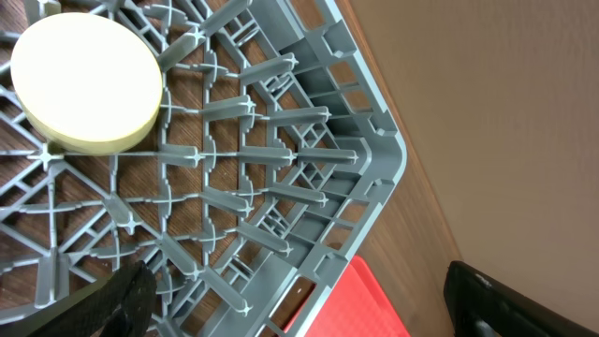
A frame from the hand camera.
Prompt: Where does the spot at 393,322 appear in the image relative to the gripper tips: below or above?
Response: below

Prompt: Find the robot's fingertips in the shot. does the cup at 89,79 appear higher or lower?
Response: higher

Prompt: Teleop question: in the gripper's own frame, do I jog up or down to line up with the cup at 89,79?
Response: up

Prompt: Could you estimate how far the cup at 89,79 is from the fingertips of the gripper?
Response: 0.128 m

